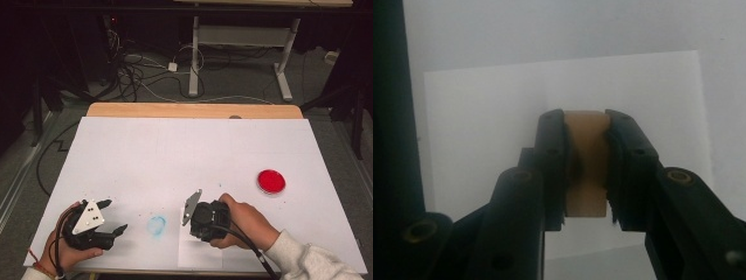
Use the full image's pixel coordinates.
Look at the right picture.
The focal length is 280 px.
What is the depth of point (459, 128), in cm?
14.4
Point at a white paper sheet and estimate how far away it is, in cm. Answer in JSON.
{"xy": [482, 131], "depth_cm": 14.5}
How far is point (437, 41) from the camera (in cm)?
14.4
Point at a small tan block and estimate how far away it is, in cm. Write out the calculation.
Location: (586, 164)
Opposite edges: (586, 111), (586, 216)
Size in the image = 216 - 111 = 105 px
Actual size ~ 3.9 cm
Depth = focal length * actual size / size in the image = 280 * 3.9 / 105 = 10.4 cm
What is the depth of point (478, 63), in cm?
14.6
